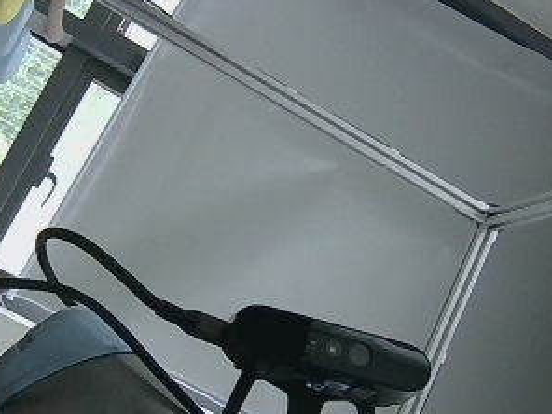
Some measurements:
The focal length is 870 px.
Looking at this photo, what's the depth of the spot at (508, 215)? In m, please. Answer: 1.484
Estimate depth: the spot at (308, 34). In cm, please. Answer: 299.7
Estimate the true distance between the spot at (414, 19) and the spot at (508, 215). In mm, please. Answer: 1760
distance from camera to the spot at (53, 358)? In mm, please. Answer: 440
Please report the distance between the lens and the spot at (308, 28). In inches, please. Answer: 118.1
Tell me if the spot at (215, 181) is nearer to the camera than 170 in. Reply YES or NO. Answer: YES.
